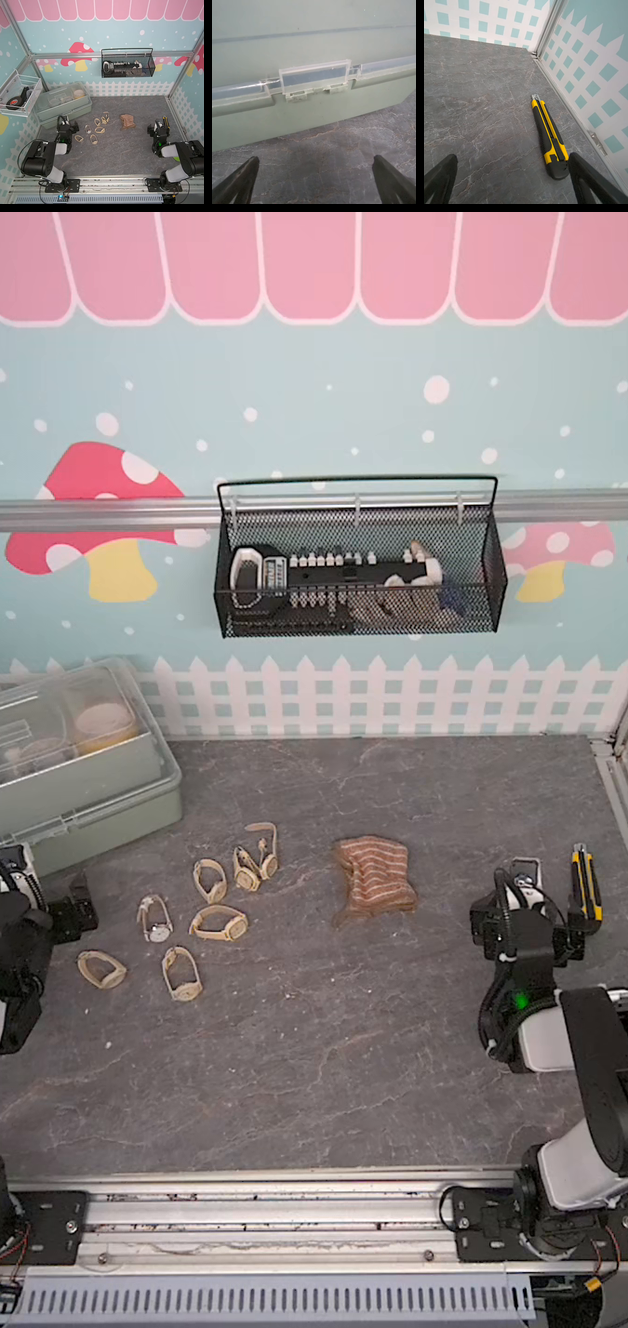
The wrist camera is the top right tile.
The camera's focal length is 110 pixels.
With respect to the fingers, the knife seen at [548, 130] is located on the right.
Along the tool axis, the knife seen at [548, 130] sits beyond the tool tip by 10.4cm.
